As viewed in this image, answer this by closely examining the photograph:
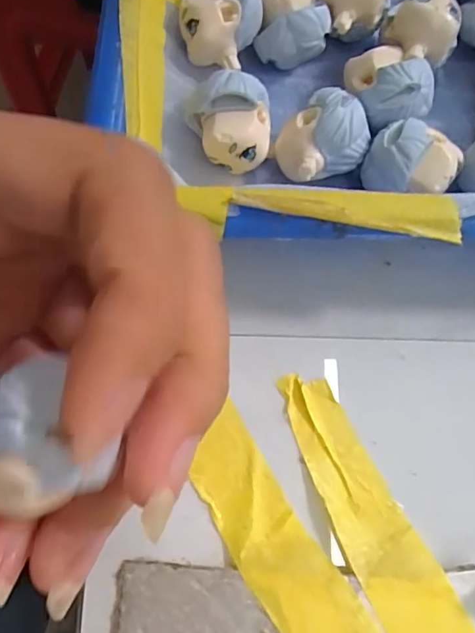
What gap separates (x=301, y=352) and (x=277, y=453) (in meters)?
0.029

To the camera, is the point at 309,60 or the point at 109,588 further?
the point at 309,60

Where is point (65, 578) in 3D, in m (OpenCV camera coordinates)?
(-0.029, 0.044, 0.088)

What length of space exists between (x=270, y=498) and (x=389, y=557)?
0.033 m

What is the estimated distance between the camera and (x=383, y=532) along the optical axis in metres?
0.136

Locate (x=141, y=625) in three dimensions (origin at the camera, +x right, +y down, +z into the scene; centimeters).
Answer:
(-2.3, 7.5, 12.7)

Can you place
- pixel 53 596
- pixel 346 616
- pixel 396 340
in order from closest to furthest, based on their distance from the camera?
pixel 53 596 < pixel 346 616 < pixel 396 340

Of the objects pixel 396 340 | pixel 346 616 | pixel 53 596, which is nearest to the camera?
pixel 53 596

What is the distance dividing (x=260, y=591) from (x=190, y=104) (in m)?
0.129

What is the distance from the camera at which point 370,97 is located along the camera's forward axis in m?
0.142

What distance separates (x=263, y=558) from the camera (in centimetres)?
13.2

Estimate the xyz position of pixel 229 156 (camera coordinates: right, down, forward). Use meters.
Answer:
(-0.002, -0.046, 0.140)

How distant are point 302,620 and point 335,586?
0.44 inches

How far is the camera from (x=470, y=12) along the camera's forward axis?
15.5 cm

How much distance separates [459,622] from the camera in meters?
0.130

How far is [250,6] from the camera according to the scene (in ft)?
0.455

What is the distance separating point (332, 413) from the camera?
14.3cm

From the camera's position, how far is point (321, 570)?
5.12 inches

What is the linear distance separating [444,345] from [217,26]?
0.377 ft

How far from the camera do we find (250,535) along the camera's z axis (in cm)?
13.3

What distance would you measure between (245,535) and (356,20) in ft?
0.503

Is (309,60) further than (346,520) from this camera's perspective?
Yes
